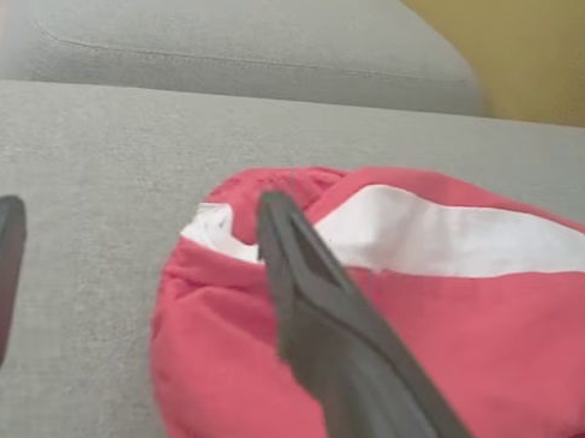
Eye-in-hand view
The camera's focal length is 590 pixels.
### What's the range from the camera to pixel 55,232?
26.6 centimeters

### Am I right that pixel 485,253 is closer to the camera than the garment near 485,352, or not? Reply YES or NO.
NO

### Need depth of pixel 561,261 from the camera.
28.6 centimeters

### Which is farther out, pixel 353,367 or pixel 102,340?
pixel 102,340

